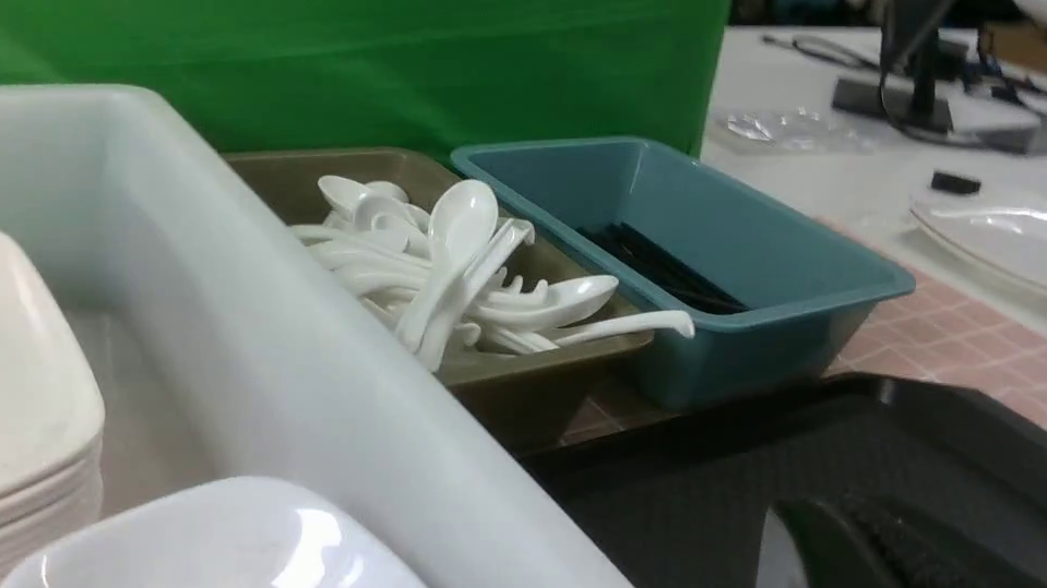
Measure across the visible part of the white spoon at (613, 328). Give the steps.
True span ~ 8.0 cm
Edge pixels: (548, 333), (692, 323)
Apparent span = sqrt((692 - 548)**2 + (333 - 323)**2) = 144 px
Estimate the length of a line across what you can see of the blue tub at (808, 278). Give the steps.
True span ~ 31.3 cm
Edge pixels: (455, 166), (830, 361)
Apparent span = sqrt((830 - 455)**2 + (361 - 166)**2) = 423 px
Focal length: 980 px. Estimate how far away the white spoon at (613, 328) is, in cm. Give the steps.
Depth = focal length * true span / apparent span = 980 * 8.0 / 144 = 54.4 cm
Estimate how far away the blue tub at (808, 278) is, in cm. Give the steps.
Depth = focal length * true span / apparent span = 980 * 31.3 / 423 = 72.5 cm
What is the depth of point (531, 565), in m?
0.303
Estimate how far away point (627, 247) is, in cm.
88.2
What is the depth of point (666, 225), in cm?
88.5
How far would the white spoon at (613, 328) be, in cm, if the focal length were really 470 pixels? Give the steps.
Depth = focal length * true span / apparent span = 470 * 8.0 / 144 = 26.1 cm
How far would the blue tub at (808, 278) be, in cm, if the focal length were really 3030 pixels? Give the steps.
Depth = focal length * true span / apparent span = 3030 * 31.3 / 423 = 224.2 cm
